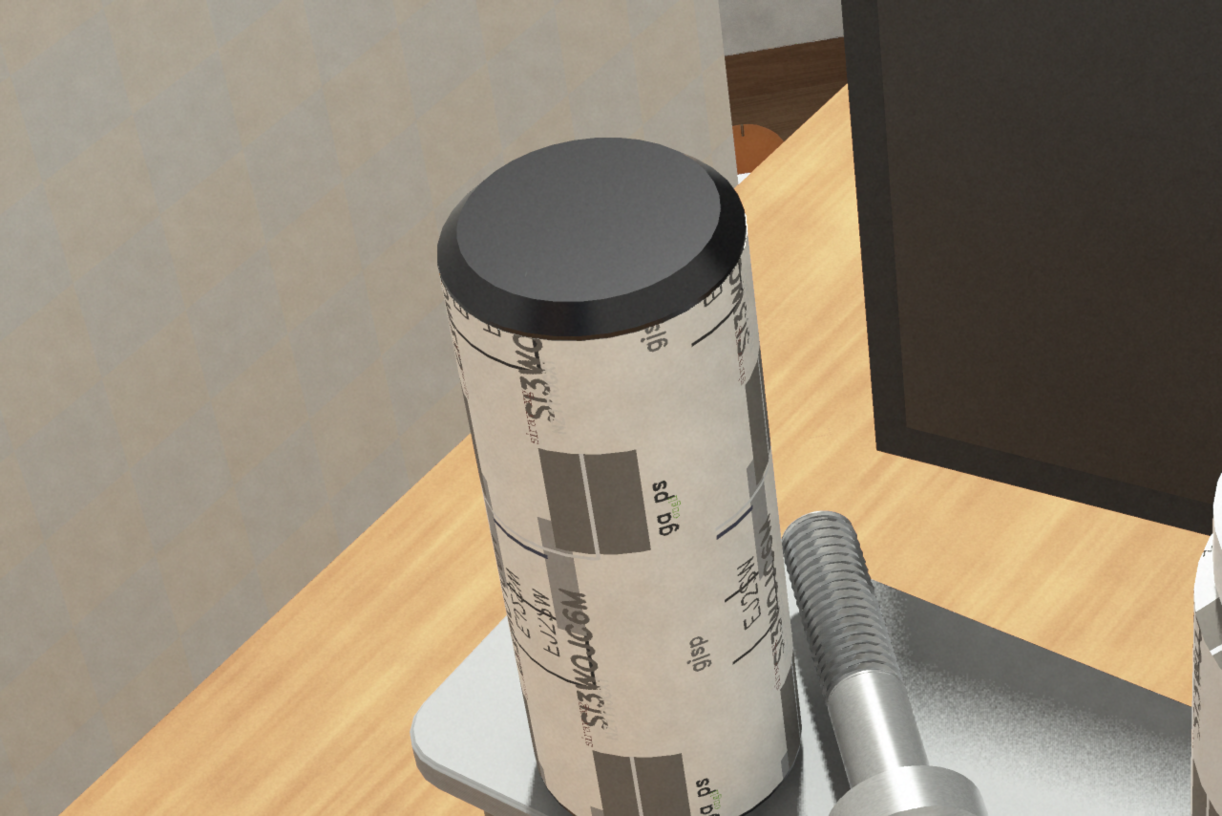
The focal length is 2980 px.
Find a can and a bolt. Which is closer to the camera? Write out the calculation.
Can: pixel (627, 474), depth ≈ 50.7 cm
Bolt: pixel (864, 679), depth ≈ 56.8 cm
Depths: 50.7 < 56.8
Closer: can
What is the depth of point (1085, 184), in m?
0.651
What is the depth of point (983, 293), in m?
0.687
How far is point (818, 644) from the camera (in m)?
0.584
